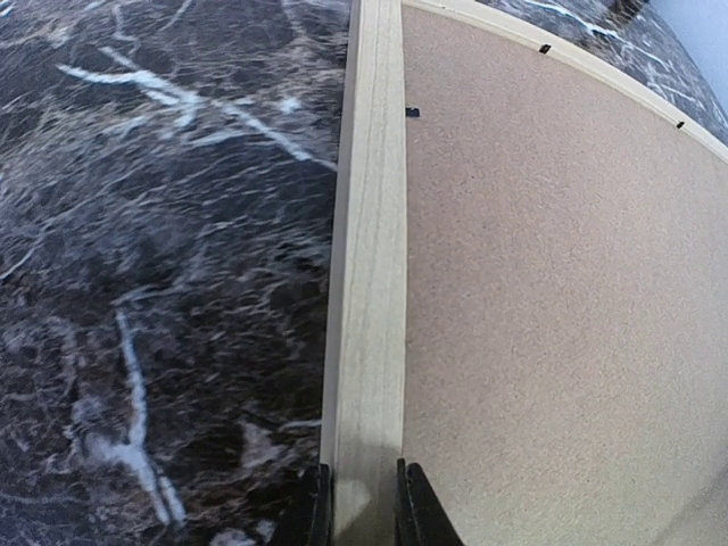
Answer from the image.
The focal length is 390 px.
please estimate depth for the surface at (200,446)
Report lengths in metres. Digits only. 0.106
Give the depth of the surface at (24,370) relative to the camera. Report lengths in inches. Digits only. 3.8
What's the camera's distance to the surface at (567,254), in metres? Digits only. 0.139
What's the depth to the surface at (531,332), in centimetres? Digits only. 12.6
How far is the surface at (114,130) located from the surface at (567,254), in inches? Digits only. 7.2
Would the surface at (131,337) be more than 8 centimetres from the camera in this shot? yes
